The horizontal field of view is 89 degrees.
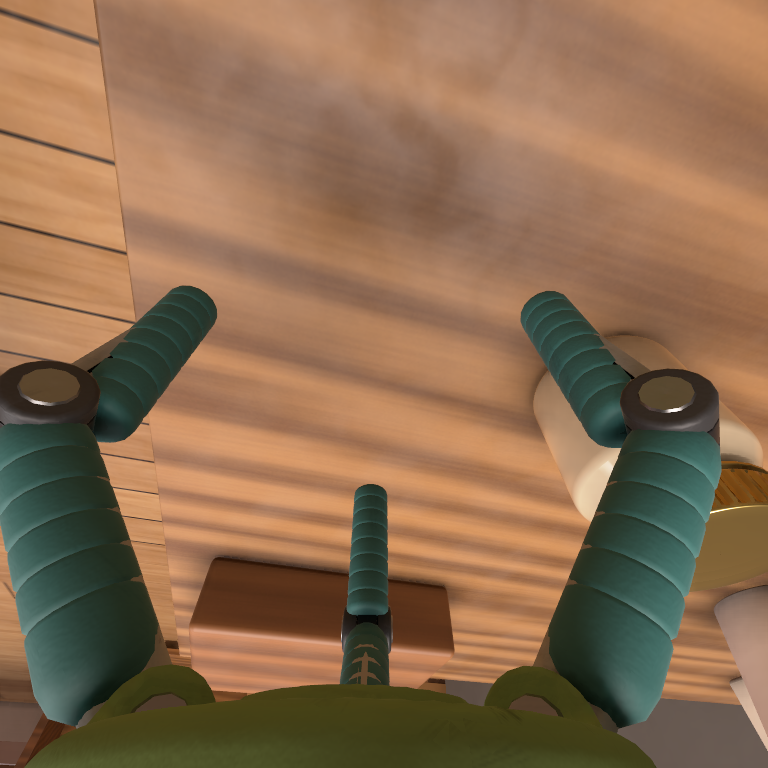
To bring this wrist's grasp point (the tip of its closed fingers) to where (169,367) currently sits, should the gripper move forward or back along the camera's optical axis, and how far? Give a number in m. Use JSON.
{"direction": "back", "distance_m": 0.043}

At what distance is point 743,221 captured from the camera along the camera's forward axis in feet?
0.549

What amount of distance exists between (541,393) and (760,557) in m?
0.105

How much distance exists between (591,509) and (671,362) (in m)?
0.078

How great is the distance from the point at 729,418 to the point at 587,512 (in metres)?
0.067

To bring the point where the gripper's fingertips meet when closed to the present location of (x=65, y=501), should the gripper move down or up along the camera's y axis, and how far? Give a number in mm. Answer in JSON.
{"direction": "down", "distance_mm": 17}

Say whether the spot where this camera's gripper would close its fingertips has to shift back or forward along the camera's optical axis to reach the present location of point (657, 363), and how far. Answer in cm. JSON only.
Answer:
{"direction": "forward", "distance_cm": 4.8}

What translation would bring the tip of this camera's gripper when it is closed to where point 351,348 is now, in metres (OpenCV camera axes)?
(-0.013, -0.019, 0.077)

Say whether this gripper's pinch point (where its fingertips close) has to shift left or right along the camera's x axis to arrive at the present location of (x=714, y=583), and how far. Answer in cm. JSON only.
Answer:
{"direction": "right", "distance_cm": 14.1}

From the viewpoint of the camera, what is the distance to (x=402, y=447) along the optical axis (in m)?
0.255

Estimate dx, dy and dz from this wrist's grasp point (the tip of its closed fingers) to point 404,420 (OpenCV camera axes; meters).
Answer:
(0.017, 0.022, 0.110)

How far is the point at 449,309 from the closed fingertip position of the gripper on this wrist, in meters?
0.082

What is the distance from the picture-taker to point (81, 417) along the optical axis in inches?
2.60

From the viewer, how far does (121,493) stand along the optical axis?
138.4 centimetres

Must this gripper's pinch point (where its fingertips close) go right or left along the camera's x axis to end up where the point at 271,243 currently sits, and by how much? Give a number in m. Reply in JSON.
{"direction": "left", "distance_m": 0.045}

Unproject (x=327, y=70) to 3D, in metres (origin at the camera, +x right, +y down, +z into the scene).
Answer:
(-0.020, -0.109, 0.136)

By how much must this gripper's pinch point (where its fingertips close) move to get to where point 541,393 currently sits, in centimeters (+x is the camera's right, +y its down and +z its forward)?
(9.1, 0.5, 8.2)

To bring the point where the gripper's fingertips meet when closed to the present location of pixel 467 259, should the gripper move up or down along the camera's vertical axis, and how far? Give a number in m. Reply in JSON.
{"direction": "up", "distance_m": 0.057}

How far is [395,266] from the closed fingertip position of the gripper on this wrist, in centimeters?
7.4

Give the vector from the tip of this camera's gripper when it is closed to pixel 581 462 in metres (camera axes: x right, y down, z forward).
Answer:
(0.091, 0.034, 0.041)
